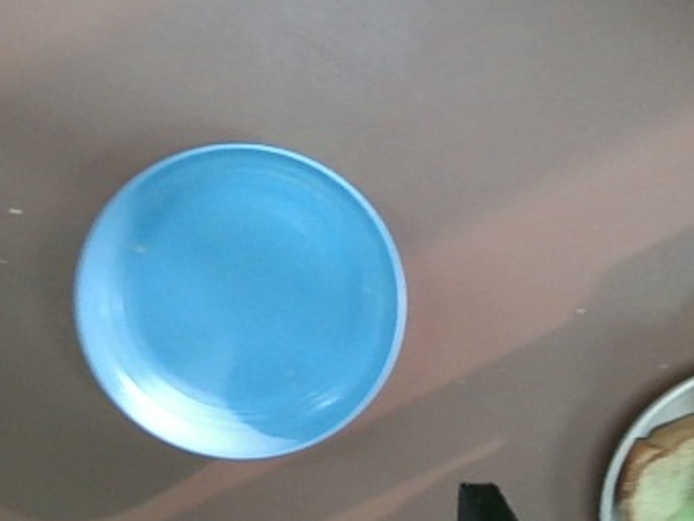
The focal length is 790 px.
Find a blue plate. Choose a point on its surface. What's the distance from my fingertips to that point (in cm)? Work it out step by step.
Where the fingertips would meet: at (228, 500), depth ≈ 16.4 cm
Blue plate: at (241, 285), depth ≈ 49.9 cm
Forward = object depth - fingertip depth = 49.9 - 16.4 = 33.5 cm
Right of the fingertips ≈ -1.3 cm
Down from the fingertips ≈ -0.9 cm
Straight-line distance = √(forward² + right² + down²) = √(33.5² + (-1.3)² + (-0.9)²) = 33.5 cm
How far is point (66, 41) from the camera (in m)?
0.474
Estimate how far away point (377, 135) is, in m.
0.489
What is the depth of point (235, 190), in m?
0.485
